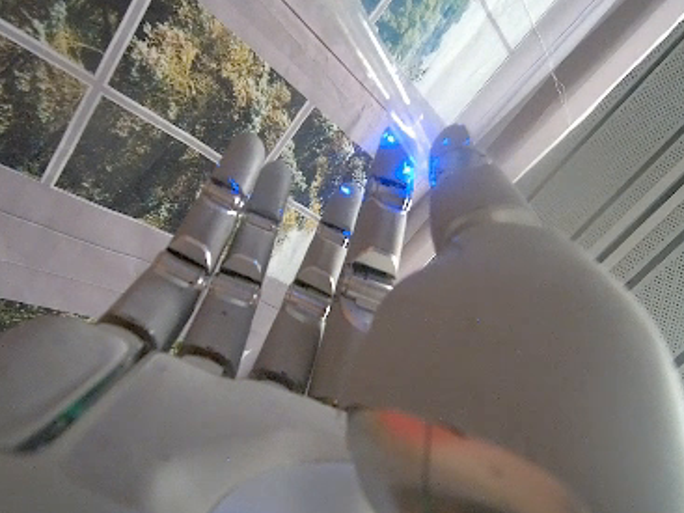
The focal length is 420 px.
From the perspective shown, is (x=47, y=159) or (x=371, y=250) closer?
(x=371, y=250)

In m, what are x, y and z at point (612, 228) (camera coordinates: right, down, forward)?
(0.751, -0.069, 1.194)

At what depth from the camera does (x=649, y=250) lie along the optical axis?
112.3 centimetres

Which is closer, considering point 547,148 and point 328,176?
point 328,176

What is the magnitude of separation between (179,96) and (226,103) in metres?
0.05

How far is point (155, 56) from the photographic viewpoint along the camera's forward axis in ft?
1.35

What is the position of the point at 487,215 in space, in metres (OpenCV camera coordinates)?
(0.030, -0.008, 0.089)

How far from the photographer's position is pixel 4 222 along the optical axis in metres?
0.43

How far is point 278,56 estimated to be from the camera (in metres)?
0.47

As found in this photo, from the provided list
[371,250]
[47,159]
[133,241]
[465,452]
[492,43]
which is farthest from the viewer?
[492,43]

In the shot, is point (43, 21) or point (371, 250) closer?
point (371, 250)

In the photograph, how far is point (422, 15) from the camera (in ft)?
1.66

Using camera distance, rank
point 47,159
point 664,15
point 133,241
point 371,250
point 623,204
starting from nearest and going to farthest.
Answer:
point 371,250 < point 47,159 < point 133,241 < point 664,15 < point 623,204

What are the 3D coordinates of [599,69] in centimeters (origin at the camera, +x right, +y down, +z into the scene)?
(37.7, -25.2, 64.1)

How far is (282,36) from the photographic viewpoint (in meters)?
0.45

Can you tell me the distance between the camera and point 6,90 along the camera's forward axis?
0.37 metres

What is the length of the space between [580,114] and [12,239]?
0.79m

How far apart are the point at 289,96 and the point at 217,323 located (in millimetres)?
428

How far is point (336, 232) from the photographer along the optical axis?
0.14 metres

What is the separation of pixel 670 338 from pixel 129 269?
3.929 feet

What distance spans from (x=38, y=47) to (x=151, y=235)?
0.21 metres

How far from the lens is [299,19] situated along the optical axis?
451 millimetres

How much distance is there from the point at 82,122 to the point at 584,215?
4.171ft
